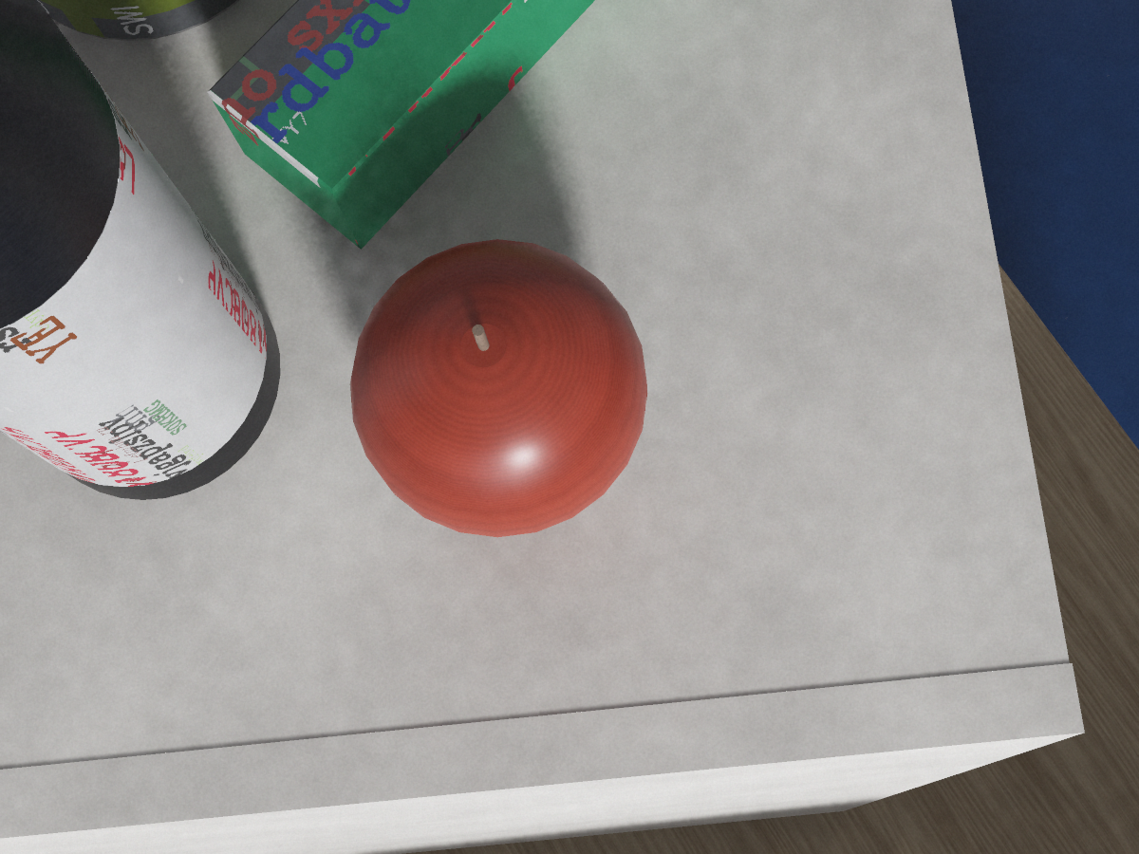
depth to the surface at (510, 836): 78 centimetres.
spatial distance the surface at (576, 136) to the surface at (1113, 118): 158 centimetres.
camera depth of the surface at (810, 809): 81 centimetres.
